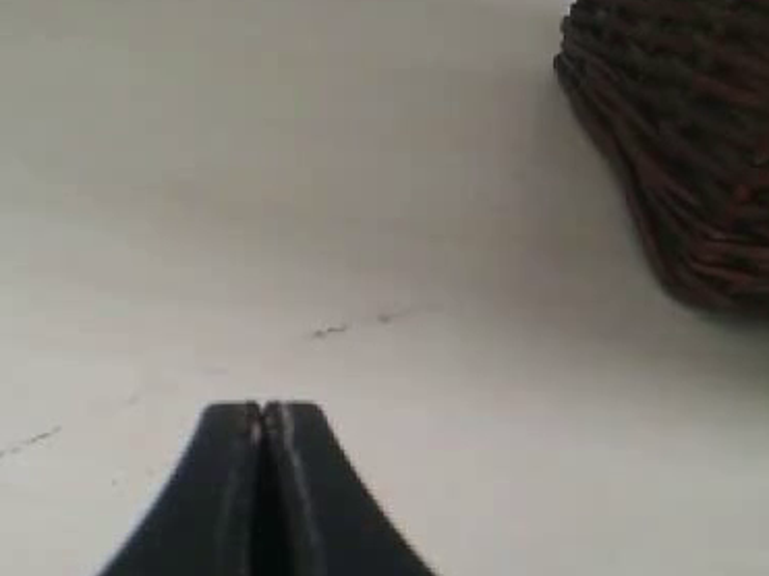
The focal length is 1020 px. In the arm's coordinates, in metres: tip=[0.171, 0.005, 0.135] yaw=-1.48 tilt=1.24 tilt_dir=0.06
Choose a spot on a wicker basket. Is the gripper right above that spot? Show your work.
Wicker basket: at (743, 59)
Going straight down, the gripper lands: below the image
Error right in the image ≈ 0.195 m
Error up in the image ≈ 0.272 m
Image right, in the arm's axes = (cos(yaw), sin(yaw)) = (cos(-1.48), sin(-1.48)) = (0.091, -0.996)
Image up, in the arm's axes = (-sin(yaw), cos(yaw)) = (0.996, 0.091)
Move = error right * image right + error up * image up = 0.195 * (0.091, -0.996) + 0.272 * (0.996, 0.091) = (0.289, -0.169) m
New position = tip + move = (0.171, 0.005) + (0.289, -0.169) = (0.460, -0.164) m
Length of the move = sqrt(0.289^2 + (-0.169)^2) = 0.335 m
Lined up (within 0.02 m)? 0.335 >= 0.02, so no
